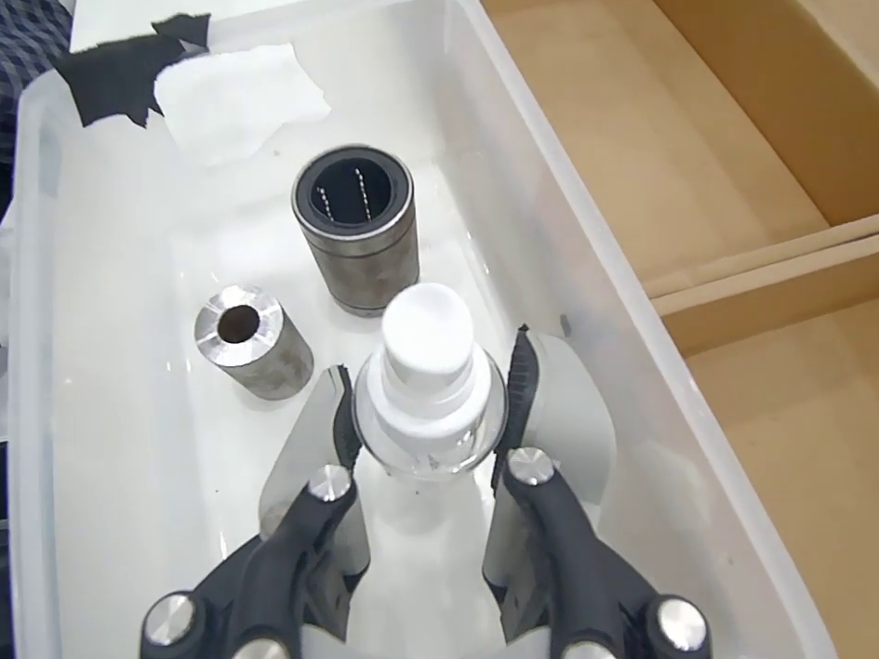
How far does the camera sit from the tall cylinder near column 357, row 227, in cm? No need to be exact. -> Depth: 18 cm.
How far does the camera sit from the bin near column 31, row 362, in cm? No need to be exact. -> Depth: 14 cm.
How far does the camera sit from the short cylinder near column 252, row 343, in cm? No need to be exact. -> Depth: 18 cm.
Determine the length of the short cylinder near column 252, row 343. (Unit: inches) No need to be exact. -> About 2 in, I think.
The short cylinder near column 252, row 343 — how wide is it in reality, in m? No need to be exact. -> Looks like 0.03 m.
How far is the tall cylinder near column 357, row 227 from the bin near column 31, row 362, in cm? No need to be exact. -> About 12 cm apart.
